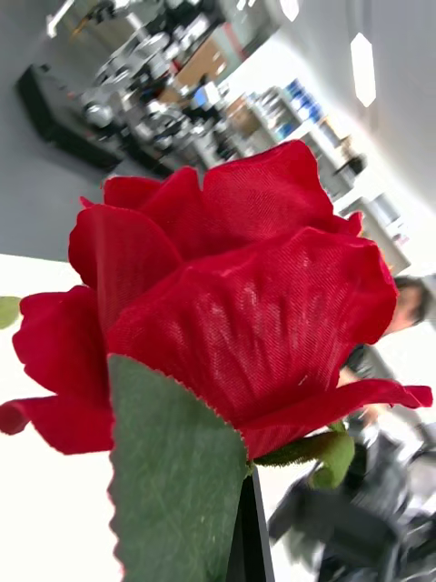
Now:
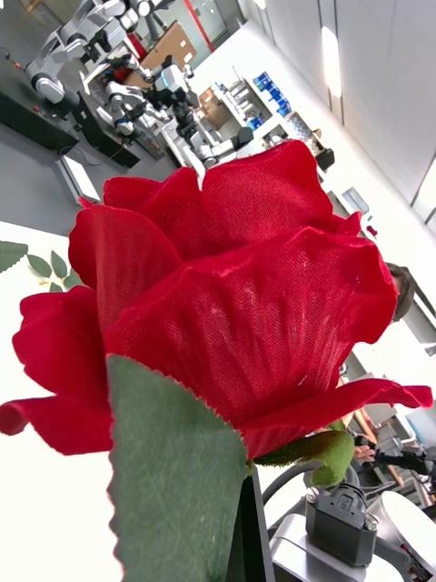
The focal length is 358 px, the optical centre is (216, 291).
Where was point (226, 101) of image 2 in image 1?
[255, 110]
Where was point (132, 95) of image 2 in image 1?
[169, 114]
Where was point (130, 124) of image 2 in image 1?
[166, 139]
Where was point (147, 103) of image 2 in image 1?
[185, 119]
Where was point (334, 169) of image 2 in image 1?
[363, 176]
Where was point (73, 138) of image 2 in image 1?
[116, 157]
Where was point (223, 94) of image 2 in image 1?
[253, 103]
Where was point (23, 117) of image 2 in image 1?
[75, 142]
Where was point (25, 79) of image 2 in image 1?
[78, 108]
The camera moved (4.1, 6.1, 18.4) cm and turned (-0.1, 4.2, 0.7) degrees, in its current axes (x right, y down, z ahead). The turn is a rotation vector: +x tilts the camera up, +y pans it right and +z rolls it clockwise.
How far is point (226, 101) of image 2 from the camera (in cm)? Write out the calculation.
In image 1: (255, 110)
Lens distortion: small
With the camera's turn undone = (255, 110) rotated by (0.1, -4.2, -0.7) degrees = (226, 110)
Disparity in y = 110 − 101 = 9 px, too small to triangulate
Estimated depth ≈ 640.2 cm
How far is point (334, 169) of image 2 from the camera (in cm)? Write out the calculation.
In image 1: (363, 176)
Lens distortion: small
With the camera's turn undone = (363, 176) rotated by (0.1, -4.2, -0.7) degrees = (332, 177)
Disparity in y = 177 − 169 = 8 px, too small to triangulate
Estimated depth ≈ 583.2 cm
